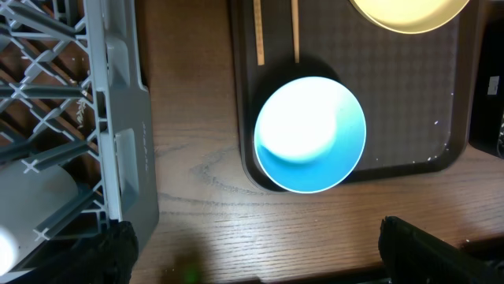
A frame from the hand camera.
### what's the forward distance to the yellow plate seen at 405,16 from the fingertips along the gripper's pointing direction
266 mm

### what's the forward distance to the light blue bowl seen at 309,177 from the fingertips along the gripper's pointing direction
172 mm

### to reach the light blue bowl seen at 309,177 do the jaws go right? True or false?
True

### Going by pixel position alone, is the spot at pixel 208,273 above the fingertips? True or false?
False

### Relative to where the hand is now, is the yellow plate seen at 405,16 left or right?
Right

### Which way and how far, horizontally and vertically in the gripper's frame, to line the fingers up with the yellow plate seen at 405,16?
180 mm to the right / 75 mm up

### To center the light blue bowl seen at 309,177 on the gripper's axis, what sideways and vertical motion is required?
63 mm to the right / 89 mm down

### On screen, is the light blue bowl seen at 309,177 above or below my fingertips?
Above

